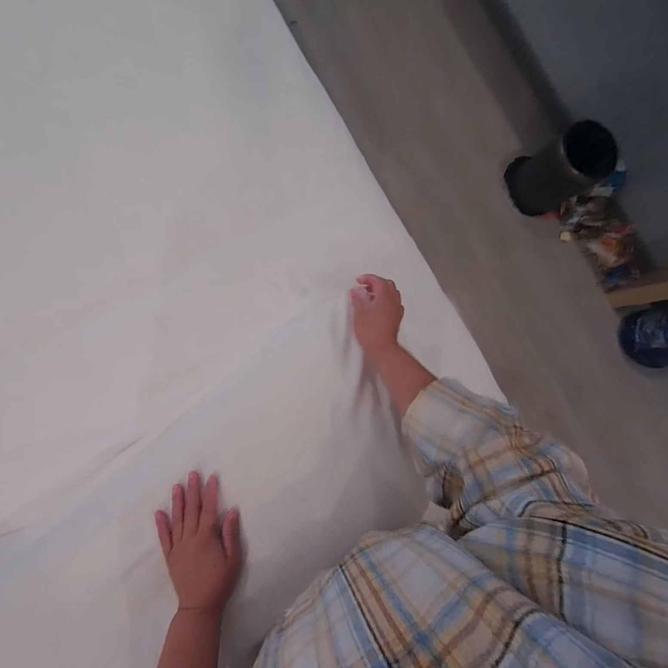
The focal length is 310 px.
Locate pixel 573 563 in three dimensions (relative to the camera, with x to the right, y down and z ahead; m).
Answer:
(0.143, 0.138, 0.188)

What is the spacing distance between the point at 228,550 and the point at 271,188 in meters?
0.595

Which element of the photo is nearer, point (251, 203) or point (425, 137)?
point (251, 203)

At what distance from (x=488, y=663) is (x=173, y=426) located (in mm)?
494

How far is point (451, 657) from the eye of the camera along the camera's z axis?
0.163m

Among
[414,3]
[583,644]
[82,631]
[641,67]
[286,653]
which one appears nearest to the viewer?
[583,644]

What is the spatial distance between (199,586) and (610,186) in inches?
69.16

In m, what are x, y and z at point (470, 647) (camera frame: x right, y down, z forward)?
(0.072, 0.165, 0.166)

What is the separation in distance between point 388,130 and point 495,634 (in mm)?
1651

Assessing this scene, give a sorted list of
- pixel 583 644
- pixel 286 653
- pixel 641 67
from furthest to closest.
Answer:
pixel 641 67, pixel 286 653, pixel 583 644

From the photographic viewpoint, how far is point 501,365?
53.25 inches

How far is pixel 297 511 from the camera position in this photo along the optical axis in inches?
16.10

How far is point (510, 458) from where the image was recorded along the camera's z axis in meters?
0.271

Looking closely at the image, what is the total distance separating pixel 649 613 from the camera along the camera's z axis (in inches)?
6.08

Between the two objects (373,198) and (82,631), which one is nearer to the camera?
(82,631)

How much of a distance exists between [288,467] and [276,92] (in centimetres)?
68.0

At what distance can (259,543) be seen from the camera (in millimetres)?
396

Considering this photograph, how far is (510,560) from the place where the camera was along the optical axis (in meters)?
0.218

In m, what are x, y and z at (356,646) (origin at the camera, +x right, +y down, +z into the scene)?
(0.013, 0.185, 0.186)

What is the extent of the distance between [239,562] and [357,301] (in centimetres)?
35.9

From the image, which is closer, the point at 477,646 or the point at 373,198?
the point at 477,646

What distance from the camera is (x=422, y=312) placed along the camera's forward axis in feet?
1.978

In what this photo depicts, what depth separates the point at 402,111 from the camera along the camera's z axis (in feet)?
4.629
